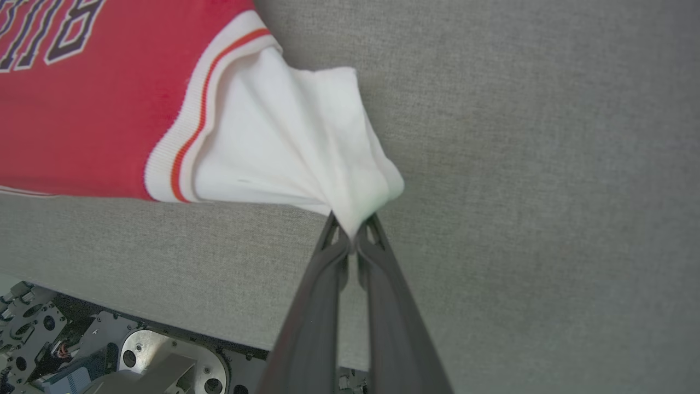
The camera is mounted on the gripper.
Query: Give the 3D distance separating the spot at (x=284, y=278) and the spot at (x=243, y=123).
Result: Around 0.090 meters, point to point.
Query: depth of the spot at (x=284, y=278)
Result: Maybe 0.157 meters.
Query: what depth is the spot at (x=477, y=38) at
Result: 0.139 meters from the camera.
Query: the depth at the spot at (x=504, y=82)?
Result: It's 0.140 meters away.
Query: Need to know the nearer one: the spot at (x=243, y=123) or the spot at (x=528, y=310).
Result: It looks like the spot at (x=243, y=123) is nearer.
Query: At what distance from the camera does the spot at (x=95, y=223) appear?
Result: Looks like 0.162 meters.
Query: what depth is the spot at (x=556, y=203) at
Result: Close to 0.142 meters.
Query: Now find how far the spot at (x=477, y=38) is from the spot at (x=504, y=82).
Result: Roughly 0.028 meters in a straight line.
